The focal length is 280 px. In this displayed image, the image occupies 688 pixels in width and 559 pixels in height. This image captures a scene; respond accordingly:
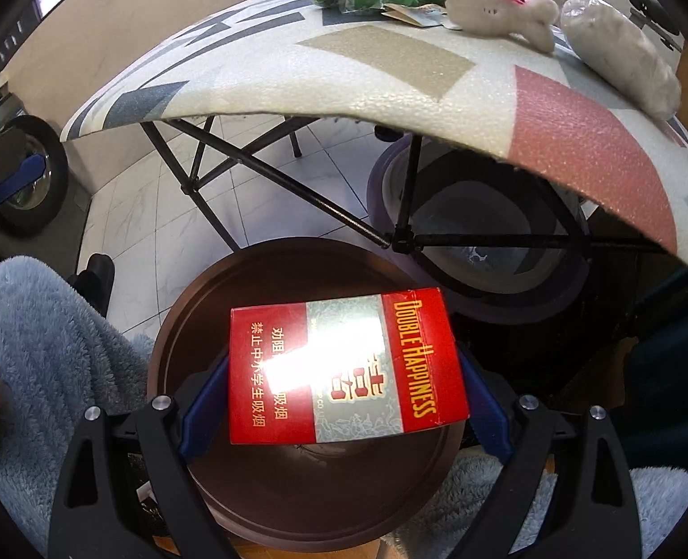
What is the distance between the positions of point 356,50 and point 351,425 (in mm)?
146

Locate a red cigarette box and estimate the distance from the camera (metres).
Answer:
[345,366], 0.097 metres

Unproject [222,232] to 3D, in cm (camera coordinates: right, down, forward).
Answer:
(-25.7, -9.7, 53.9)

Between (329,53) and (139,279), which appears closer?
(329,53)

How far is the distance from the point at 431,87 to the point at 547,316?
0.403 meters

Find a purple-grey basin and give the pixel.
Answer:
(479,263)

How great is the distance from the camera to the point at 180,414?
0.068 metres

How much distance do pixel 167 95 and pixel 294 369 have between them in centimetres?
15.7

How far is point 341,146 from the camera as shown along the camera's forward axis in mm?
771

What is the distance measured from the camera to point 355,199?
26.69 inches

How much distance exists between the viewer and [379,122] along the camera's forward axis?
0.074 m

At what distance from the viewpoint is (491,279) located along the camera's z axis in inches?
13.42

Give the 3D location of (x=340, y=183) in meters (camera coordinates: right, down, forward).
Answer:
(-0.009, -0.255, 0.705)

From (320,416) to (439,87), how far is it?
0.118 meters

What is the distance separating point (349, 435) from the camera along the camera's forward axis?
3.35 inches

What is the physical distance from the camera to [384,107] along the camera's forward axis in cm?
7.2

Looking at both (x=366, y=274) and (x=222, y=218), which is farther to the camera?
(x=222, y=218)

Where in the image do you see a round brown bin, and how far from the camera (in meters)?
(188,325), 0.226 meters

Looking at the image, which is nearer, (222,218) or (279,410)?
(279,410)

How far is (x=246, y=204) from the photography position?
0.713 metres
